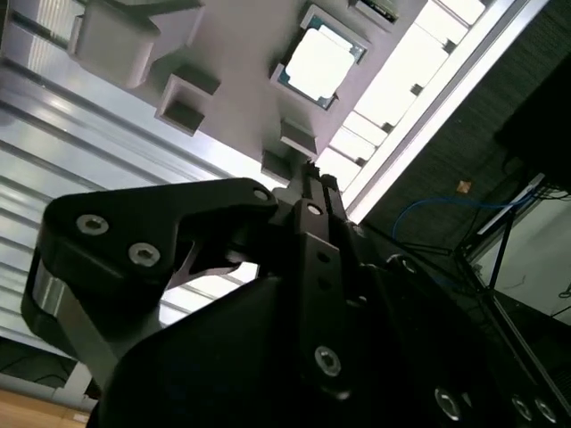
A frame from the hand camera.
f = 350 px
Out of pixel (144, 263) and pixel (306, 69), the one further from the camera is pixel (306, 69).
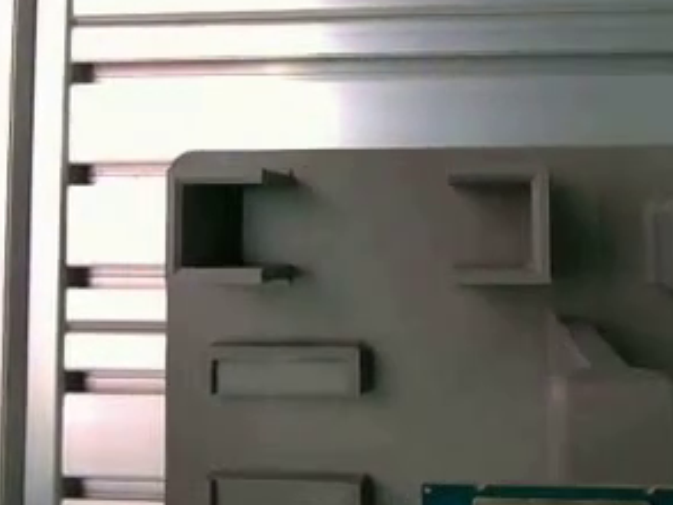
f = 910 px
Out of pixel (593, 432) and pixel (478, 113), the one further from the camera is pixel (478, 113).
